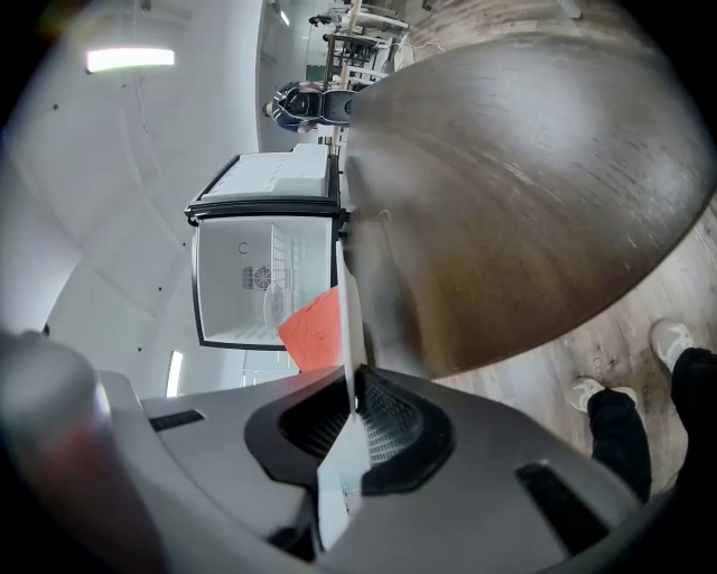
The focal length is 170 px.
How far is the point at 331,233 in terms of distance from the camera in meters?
0.47

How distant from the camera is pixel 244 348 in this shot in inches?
17.91

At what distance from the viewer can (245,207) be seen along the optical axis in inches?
15.20

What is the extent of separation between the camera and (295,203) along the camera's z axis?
40.7 cm

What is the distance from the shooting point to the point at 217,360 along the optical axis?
2.64 metres

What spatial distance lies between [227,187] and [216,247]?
0.682ft

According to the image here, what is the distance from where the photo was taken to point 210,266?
0.46 meters

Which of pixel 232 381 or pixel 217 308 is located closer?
pixel 217 308

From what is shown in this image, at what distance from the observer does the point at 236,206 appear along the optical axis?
37.7cm

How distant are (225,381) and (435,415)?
154.07 inches

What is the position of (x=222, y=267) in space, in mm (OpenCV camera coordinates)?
(-503, -70, 529)

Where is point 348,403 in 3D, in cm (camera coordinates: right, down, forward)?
(-0.6, 7.7, 9.9)

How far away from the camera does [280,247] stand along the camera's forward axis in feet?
1.85

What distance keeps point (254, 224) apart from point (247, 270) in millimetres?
238

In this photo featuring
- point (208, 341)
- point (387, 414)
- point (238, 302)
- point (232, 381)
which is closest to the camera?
point (387, 414)

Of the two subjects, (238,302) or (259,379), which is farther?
(259,379)

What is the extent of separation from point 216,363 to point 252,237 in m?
3.55

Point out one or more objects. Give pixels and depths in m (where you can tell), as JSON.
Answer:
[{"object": "wooden floor", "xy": [627, 326]}, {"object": "open fridge", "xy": [242, 286], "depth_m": 0.624}, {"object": "white plate", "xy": [346, 326]}]
